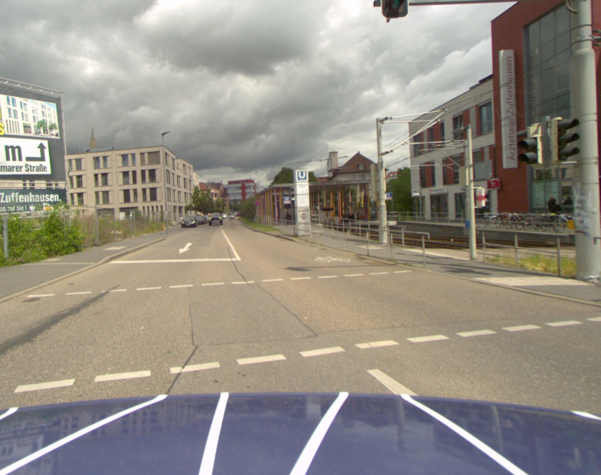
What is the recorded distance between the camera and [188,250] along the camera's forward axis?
51.8ft

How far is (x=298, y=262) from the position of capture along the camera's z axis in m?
12.5

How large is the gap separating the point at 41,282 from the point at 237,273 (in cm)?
510

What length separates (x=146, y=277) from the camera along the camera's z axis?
9060 millimetres

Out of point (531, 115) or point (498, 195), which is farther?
point (498, 195)

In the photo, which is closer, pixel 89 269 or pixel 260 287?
pixel 260 287

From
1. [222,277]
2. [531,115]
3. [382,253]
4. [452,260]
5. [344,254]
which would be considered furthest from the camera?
[531,115]

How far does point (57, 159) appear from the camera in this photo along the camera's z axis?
14.2 metres

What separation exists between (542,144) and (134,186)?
63620 millimetres

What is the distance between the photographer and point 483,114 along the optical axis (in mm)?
35457

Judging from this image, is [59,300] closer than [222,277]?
Yes

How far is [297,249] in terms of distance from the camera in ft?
54.4

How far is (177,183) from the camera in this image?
230 feet

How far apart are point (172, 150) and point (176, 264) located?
202 feet

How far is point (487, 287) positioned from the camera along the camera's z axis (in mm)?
8595

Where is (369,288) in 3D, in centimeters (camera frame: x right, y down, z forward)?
(138, 111, 834)

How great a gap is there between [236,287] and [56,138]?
1306 cm

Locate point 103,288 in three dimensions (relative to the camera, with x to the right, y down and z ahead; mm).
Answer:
(-4650, 1220, 7570)

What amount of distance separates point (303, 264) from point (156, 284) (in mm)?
5124

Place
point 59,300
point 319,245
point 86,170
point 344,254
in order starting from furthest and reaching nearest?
point 86,170, point 319,245, point 344,254, point 59,300

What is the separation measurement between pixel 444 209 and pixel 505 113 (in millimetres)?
13981

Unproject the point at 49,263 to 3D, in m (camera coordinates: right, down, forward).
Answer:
(-8.82, 0.95, 10.84)

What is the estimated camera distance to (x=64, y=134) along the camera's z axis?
14511mm
